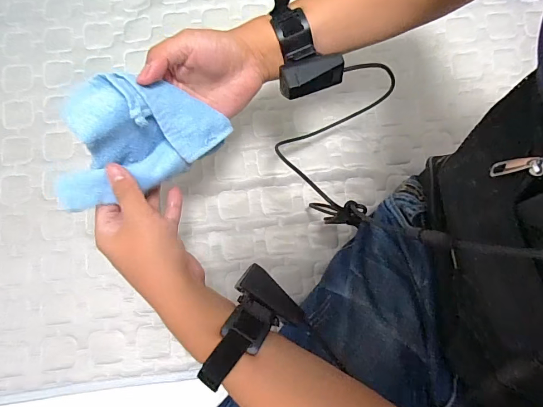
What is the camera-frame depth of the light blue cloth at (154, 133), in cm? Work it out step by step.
Edge pixels: (67, 126), (232, 126)
Actual size across the view ≈ 16.0 cm
Size in the image = 232 − 67 = 165 px
Focal length ≈ 370 px
Distance = focal length × actual size / size in the image = 370 × 16.0 / 165 = 35.9 cm
